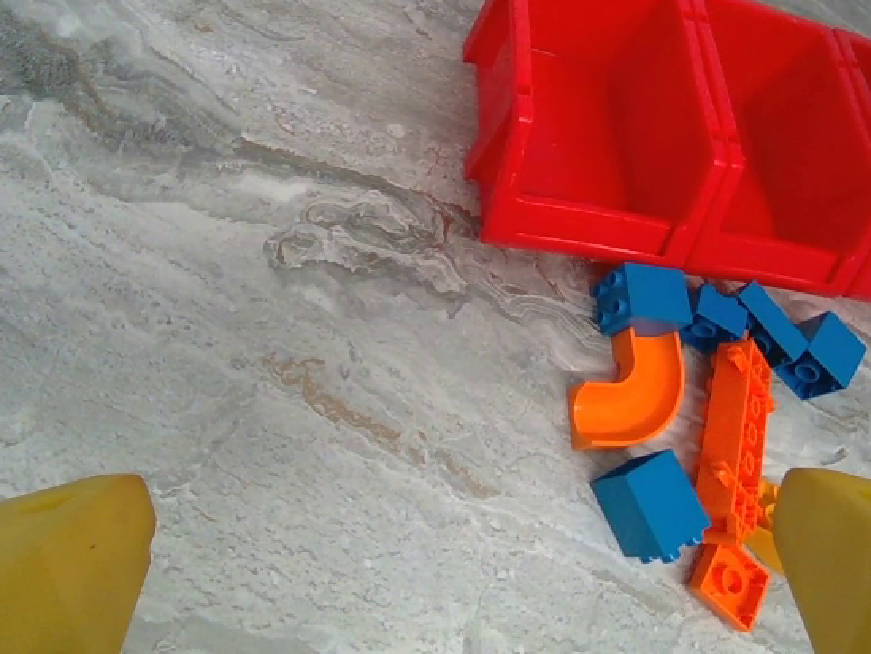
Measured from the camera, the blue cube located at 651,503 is 28.3 centimetres away.
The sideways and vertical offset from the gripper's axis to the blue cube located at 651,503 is 8.8 centimetres to the right and 14.5 centimetres down.
